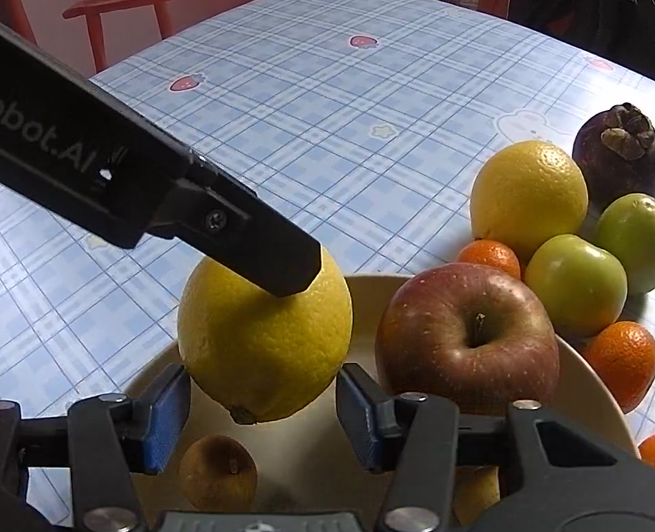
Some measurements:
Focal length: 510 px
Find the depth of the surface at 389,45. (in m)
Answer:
Its depth is about 0.422 metres.
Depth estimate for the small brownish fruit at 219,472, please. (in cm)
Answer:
It's 13.7 centimetres away.
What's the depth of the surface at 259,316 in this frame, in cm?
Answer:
Roughly 12.5 centimetres.
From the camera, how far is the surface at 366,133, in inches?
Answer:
Looks like 13.0 inches.
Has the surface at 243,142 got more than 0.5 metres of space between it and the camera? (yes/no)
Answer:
No
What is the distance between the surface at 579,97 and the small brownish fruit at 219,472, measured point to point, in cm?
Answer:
Somewhere around 37.5 centimetres.
